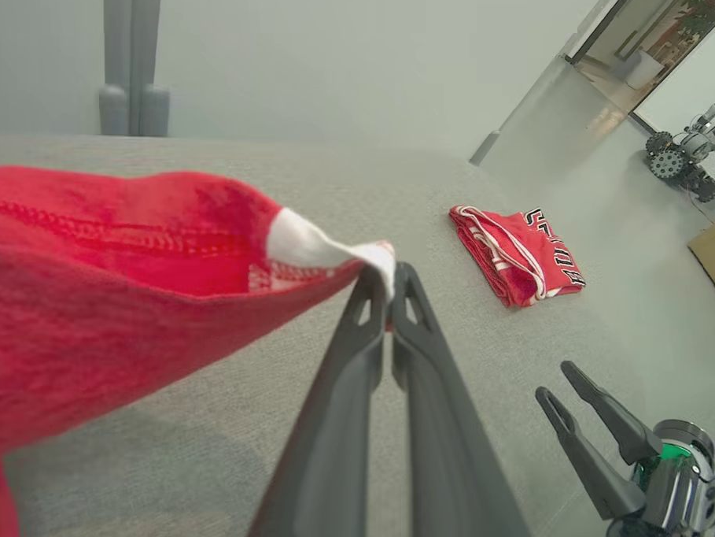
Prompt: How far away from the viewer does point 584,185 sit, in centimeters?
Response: It's 204.3cm away.

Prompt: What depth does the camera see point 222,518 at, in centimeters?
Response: The camera is 23.6cm from point 222,518.

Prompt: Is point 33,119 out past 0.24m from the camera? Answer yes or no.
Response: yes

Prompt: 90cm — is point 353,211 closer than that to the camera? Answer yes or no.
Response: yes

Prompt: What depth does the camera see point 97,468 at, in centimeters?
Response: Maybe 22.3cm.

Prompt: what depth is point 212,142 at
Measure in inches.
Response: 17.6in or so.

